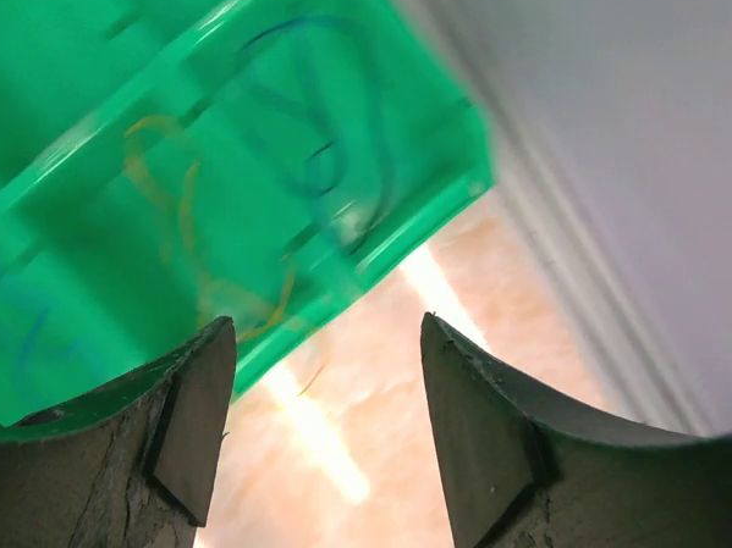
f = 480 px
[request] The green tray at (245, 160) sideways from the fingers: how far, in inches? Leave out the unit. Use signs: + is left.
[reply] 1.9
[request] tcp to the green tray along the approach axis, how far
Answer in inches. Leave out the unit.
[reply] 5.1
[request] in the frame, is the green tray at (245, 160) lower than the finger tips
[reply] no
